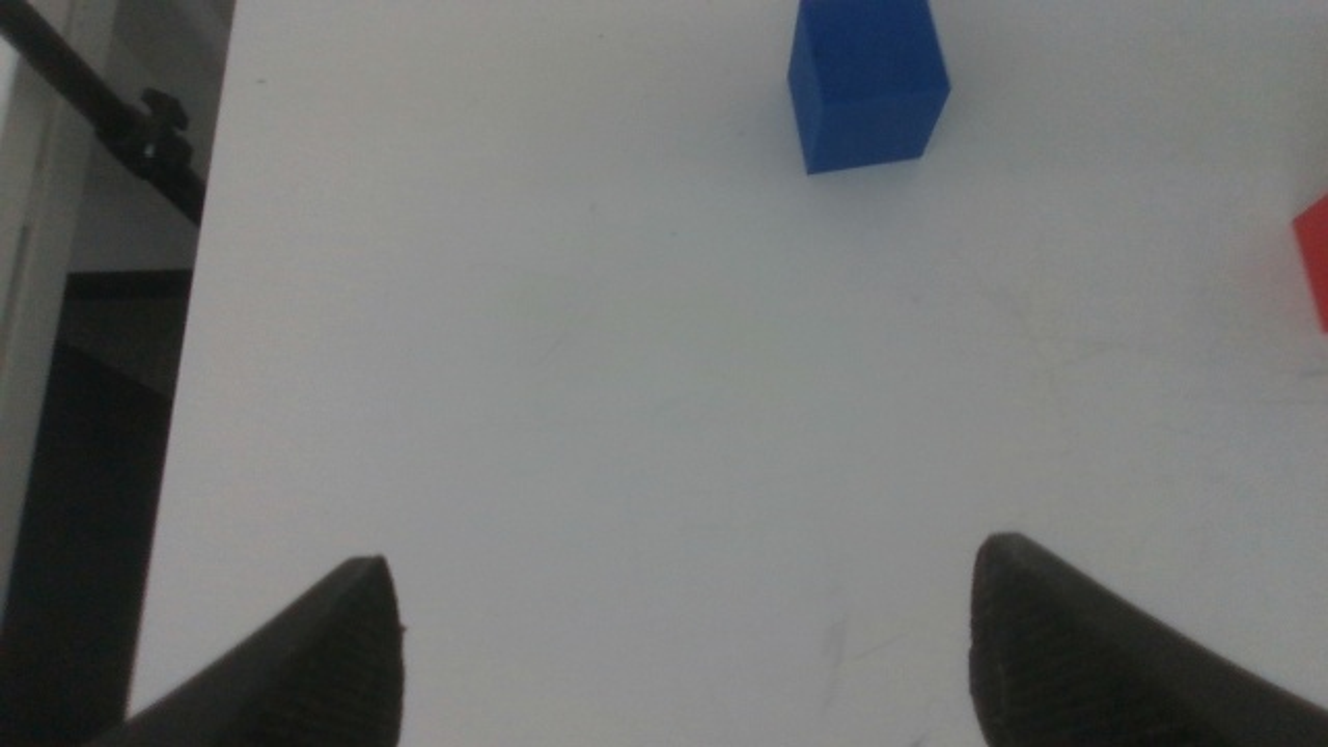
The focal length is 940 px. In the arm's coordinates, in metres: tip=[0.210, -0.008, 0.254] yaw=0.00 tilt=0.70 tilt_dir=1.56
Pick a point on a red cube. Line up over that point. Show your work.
Red cube: at (1312, 258)
Spot straight below the gripper: (681, 673)
Gap right in the image ~ 0.257 m
Gap up in the image ~ 0.152 m
Image right, in the arm's axes = (cos(yaw), sin(yaw)) = (cos(0.00), sin(0.00)) = (1.000, 0.000)
Image up, in the arm's axes = (-sin(yaw), cos(yaw)) = (0.000, 1.000)
Move = gap right * image right + gap up * image up = 0.257 * (1.000, 0.000) + 0.152 * (0.000, 1.000) = (0.257, 0.152) m
Goal = tip + move = (0.210, -0.008) + (0.257, 0.152) = (0.467, 0.144) m
Distance to move = sqrt(0.257**2 + 0.152**2) = 0.299 m
Lined up before moving (within 0.02 m)? 0.299 >= 0.02, so no
